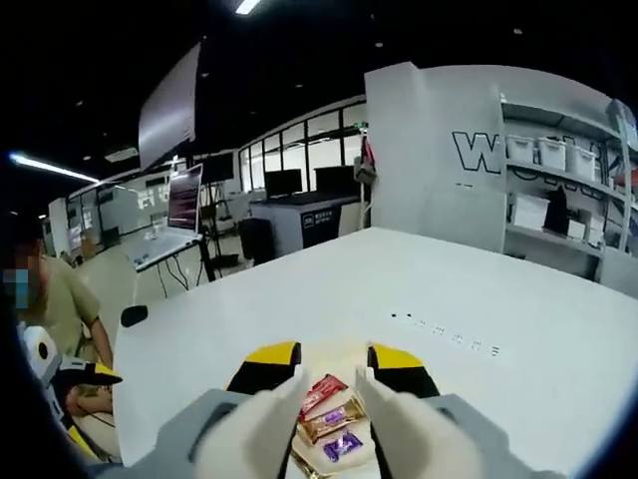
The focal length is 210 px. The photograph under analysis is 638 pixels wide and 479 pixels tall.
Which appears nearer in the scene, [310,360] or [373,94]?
[310,360]

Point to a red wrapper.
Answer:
[321,392]

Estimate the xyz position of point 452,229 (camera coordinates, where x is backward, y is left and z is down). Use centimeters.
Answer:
(-95.6, -62.2, -10.9)

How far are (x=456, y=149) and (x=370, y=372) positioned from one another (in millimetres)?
2674

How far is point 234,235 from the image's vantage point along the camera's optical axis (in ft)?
13.223

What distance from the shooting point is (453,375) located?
25.1 cm

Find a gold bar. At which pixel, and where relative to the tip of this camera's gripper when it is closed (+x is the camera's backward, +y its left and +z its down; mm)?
(334, 419), offset (-65, 8, 148)

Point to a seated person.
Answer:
(55, 294)

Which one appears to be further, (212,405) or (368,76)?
(368,76)

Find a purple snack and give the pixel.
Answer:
(342, 445)

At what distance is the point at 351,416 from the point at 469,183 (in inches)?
101.21

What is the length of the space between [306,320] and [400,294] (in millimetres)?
238

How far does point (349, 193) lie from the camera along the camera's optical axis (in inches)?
113.23

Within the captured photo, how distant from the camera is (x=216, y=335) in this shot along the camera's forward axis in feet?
1.193

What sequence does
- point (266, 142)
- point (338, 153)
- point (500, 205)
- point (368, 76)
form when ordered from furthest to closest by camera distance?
point (266, 142) > point (338, 153) > point (368, 76) > point (500, 205)

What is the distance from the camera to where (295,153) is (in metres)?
4.356

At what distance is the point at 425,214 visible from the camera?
105.3cm

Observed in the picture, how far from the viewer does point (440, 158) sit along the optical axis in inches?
83.20

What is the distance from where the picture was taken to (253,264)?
2.510m

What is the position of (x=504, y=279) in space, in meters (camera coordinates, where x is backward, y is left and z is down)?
(-0.496, -0.551, 0.094)

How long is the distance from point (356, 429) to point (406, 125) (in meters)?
2.809
